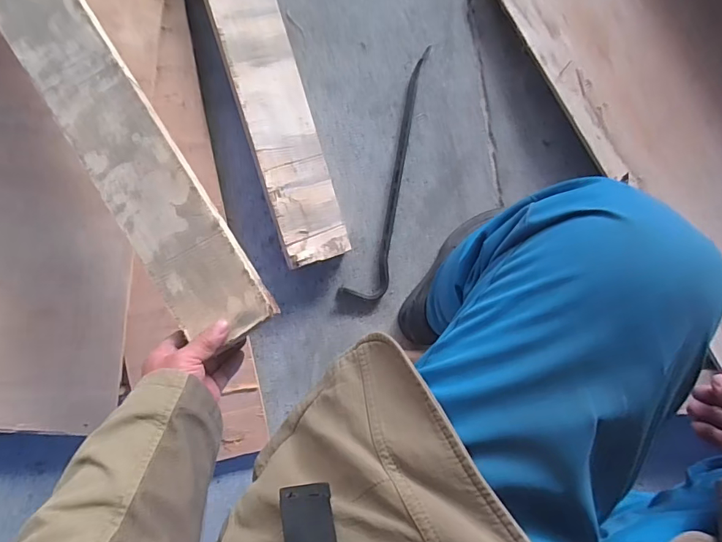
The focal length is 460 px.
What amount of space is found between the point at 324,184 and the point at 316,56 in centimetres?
22.0

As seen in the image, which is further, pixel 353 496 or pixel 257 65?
pixel 257 65

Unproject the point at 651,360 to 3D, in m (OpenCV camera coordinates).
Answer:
(0.172, 0.053, 0.274)

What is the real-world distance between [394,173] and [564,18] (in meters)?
0.380

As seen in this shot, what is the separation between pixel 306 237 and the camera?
0.700 meters

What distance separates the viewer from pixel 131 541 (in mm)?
333

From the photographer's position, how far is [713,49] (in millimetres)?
763

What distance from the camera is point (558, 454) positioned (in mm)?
273

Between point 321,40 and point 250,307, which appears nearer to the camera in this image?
point 250,307

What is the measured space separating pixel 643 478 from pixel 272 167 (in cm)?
85.0

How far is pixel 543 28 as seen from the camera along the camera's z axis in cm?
75.8

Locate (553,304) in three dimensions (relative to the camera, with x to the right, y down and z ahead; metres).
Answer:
(0.118, 0.020, 0.282)

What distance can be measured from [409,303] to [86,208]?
1.645ft

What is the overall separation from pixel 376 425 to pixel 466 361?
0.076 meters

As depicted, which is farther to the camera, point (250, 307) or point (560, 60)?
point (560, 60)

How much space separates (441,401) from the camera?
0.299 meters

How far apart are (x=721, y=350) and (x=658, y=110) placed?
1.333ft

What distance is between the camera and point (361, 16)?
2.481 ft

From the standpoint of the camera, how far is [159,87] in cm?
69.7

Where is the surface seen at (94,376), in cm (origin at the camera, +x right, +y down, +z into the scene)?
(-38.1, 15.1, 66.1)

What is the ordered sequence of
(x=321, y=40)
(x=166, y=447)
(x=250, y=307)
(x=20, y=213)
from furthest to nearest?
(x=321, y=40)
(x=20, y=213)
(x=250, y=307)
(x=166, y=447)

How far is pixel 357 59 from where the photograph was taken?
757 mm

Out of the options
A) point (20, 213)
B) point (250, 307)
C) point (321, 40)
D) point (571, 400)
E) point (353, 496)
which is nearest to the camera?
point (571, 400)
